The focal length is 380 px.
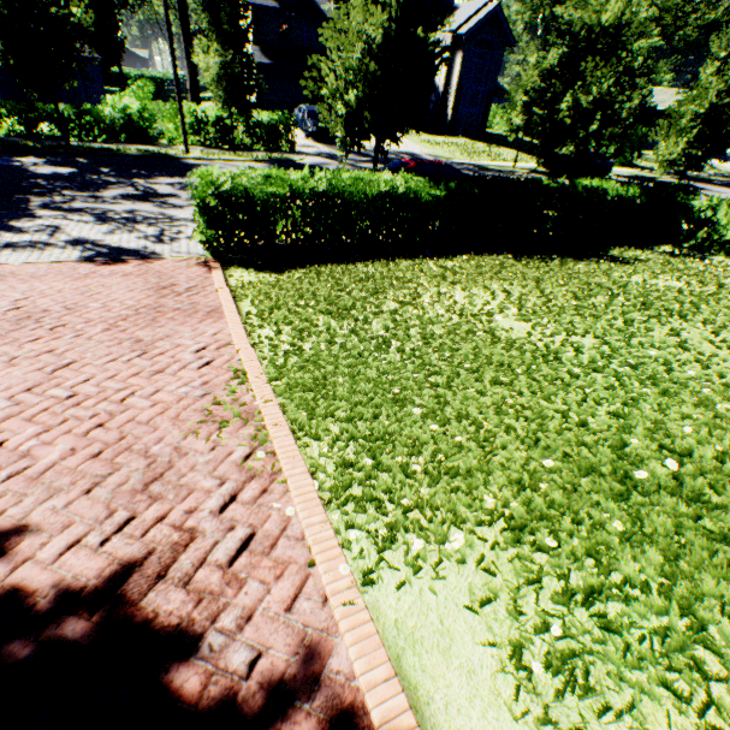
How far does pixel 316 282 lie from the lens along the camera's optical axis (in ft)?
24.7

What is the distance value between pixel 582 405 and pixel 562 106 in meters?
12.8

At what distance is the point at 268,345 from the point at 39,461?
264cm

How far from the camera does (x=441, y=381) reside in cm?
458

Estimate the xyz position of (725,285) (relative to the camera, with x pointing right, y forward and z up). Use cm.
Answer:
(832, 884, 183)

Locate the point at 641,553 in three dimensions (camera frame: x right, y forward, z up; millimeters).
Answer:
(1665, 2330, -1134)

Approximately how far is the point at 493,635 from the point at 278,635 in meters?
1.24

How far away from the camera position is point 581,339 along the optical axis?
563 centimetres

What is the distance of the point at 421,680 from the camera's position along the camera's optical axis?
2.07m

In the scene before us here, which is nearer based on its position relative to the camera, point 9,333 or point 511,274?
point 9,333

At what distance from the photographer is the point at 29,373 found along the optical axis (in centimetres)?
430

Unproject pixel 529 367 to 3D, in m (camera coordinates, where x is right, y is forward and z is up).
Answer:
(2.09, 4.87, -0.03)

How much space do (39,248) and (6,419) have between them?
6.59 meters

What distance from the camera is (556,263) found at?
9701 mm

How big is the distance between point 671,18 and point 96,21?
57.1 meters

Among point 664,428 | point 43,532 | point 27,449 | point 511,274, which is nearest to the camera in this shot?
point 43,532

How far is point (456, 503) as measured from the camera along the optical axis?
289cm

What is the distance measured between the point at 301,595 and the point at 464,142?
37.6 meters

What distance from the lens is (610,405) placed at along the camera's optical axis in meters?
4.13

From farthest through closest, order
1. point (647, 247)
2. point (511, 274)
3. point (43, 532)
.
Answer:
point (647, 247)
point (511, 274)
point (43, 532)

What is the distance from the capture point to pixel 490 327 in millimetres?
5938

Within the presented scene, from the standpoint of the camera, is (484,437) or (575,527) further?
(484,437)

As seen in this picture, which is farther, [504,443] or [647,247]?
[647,247]
